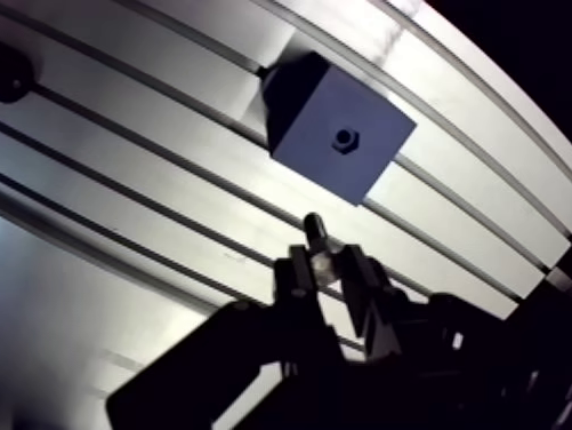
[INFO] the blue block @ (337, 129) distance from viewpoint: 29 centimetres
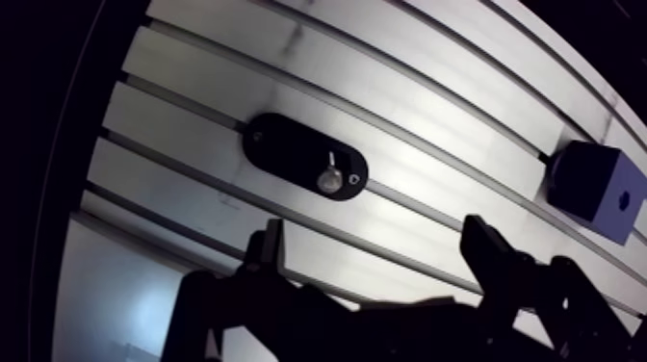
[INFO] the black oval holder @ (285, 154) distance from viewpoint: 28 centimetres
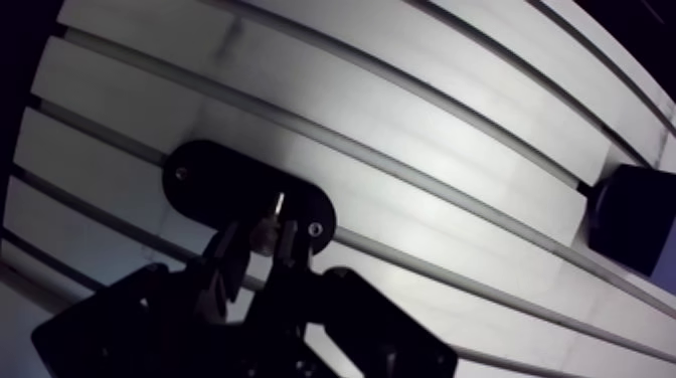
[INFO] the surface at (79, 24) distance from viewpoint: 19 centimetres
